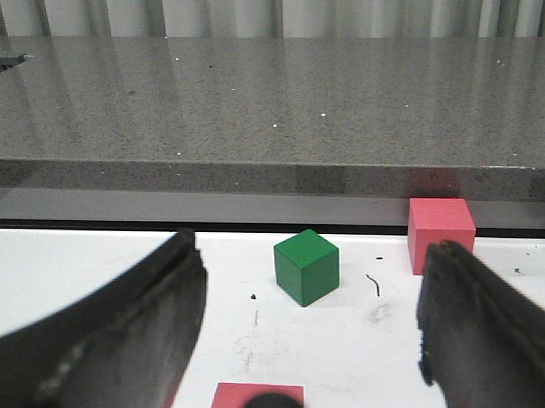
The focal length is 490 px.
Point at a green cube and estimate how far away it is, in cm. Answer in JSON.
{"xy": [306, 259], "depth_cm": 47.3}
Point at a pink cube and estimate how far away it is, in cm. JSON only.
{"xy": [437, 219], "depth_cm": 51.1}
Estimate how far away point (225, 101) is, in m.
0.744
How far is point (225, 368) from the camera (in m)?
0.422
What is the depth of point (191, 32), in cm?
114.9
